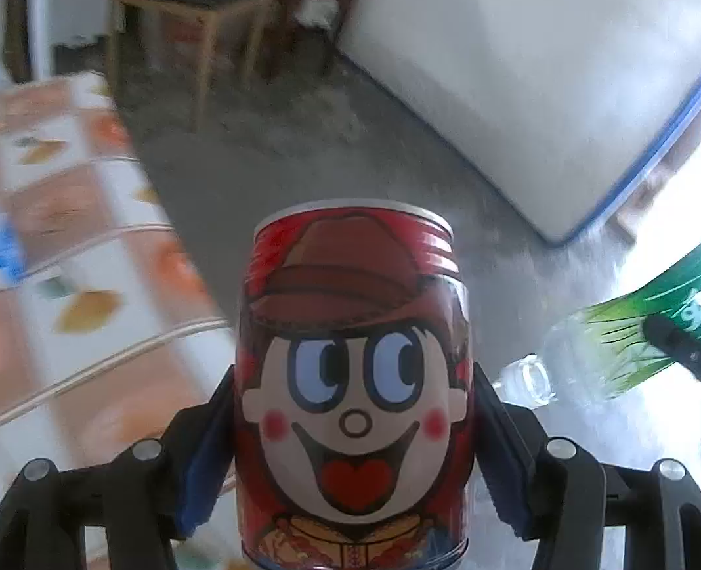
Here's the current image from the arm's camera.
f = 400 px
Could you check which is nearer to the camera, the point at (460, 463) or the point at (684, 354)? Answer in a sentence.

Of the point at (460, 463) and the point at (684, 354), the one in front from the camera's view is the point at (460, 463).

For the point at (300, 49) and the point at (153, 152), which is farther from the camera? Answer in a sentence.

Given the point at (300, 49) and the point at (153, 152), the farther one from the lens is the point at (300, 49).

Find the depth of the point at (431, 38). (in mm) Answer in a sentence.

The point at (431, 38) has a depth from the camera of 1303 mm.

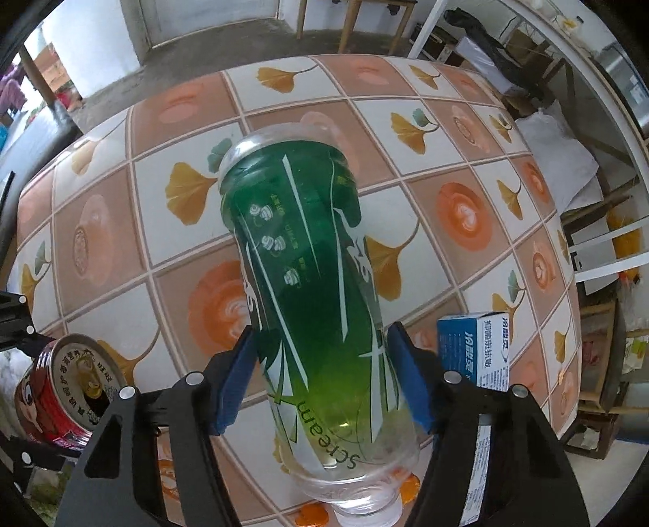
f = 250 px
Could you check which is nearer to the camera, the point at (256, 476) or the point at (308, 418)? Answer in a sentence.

Of the point at (256, 476) and the point at (308, 418), the one in front from the camera's view is the point at (308, 418).

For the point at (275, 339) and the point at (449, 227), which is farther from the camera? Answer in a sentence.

Given the point at (275, 339) and the point at (449, 227), the farther one from the lens is the point at (449, 227).

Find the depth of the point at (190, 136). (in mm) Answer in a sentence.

The point at (190, 136) has a depth from the camera of 162 mm.

